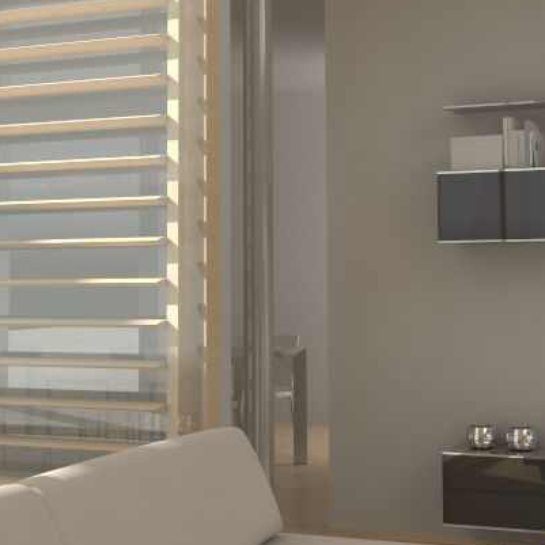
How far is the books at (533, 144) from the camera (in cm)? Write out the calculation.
Opposite edges: (534, 121), (534, 167)
Physical size ≈ 20.2 cm
Size in the image = 167 − 121 = 46 px
Focal length ≈ 1210 px
Distance from the camera = focal length × physical size ÷ size in the image = 1210 × 20.2 ÷ 46 = 531.3 cm
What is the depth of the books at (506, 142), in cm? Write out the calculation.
Opposite edges: (506, 117), (504, 168)
Physical size ≈ 22.6 cm
Size in the image = √((506 − 504)² + (168 − 117)²) = 51 px
Distance from the camera = focal length × physical size ÷ size in the image = 1210 × 22.6 ÷ 51 = 536.2 cm
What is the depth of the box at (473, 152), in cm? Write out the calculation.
Opposite edges: (450, 153), (503, 152)
Physical size ≈ 23.1 cm
Size in the image = √((503 − 450)² + (153 − 152)²) = 53 px
Distance from the camera = focal length × physical size ÷ size in the image = 1210 × 23.1 ÷ 53 = 527.4 cm
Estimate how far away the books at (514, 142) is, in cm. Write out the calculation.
Opposite edges: (513, 118), (515, 168)
Physical size ≈ 22.0 cm
Size in the image = √((515 − 513)² + (168 − 118)²) = 50 px
Distance from the camera = focal length × physical size ÷ size in the image = 1210 × 22.0 ÷ 50 = 532.4 cm
